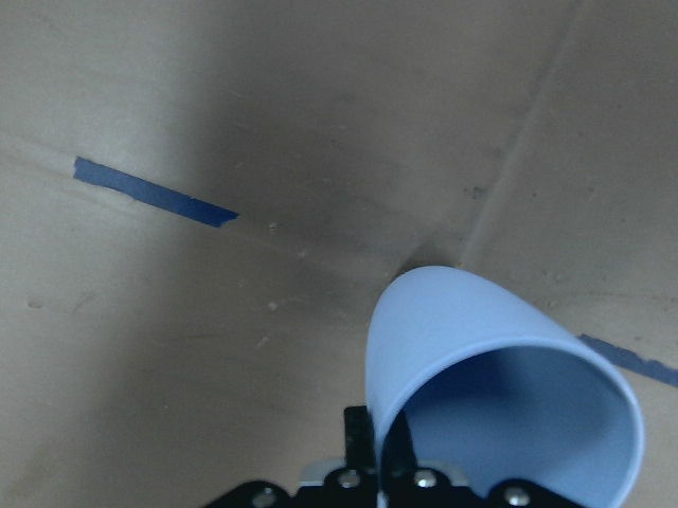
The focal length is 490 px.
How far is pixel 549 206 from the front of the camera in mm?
228

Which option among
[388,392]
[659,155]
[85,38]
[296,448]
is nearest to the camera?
[388,392]

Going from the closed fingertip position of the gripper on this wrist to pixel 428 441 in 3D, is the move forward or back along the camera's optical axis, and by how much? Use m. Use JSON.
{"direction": "forward", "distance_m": 0.035}

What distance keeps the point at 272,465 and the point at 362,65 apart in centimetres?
21.1

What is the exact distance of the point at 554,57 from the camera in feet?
0.683

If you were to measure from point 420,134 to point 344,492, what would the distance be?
0.509 ft

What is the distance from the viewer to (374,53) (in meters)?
0.206

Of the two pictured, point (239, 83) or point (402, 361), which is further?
point (239, 83)

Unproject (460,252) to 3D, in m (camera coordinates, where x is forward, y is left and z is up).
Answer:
(0.234, -0.056, 0.000)

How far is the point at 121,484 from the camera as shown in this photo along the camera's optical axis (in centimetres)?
27.0

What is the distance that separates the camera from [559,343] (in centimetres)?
13.0

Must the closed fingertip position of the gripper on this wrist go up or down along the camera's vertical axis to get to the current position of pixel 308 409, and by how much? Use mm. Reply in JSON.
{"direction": "down", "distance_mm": 24}

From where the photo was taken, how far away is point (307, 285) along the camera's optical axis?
23.7cm

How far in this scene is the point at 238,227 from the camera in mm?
228

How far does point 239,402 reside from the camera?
0.841 ft

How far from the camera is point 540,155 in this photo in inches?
8.69

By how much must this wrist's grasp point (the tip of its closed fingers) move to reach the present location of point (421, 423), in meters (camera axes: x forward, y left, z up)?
(0.044, -0.021, -0.013)

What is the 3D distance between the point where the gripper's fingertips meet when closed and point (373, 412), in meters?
0.017

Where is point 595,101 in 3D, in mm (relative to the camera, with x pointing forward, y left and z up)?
(214, -110, 67)

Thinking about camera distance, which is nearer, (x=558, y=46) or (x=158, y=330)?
(x=558, y=46)

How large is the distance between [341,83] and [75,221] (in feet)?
0.448

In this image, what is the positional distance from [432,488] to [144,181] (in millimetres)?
177

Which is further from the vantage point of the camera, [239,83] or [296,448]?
[296,448]

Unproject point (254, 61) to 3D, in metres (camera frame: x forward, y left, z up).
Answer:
(0.206, 0.037, 0.081)

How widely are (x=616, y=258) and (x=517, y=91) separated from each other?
3.76 inches

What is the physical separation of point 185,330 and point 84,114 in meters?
0.109

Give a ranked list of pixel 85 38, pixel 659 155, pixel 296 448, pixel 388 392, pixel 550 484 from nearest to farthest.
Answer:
pixel 388 392 < pixel 550 484 < pixel 85 38 < pixel 659 155 < pixel 296 448
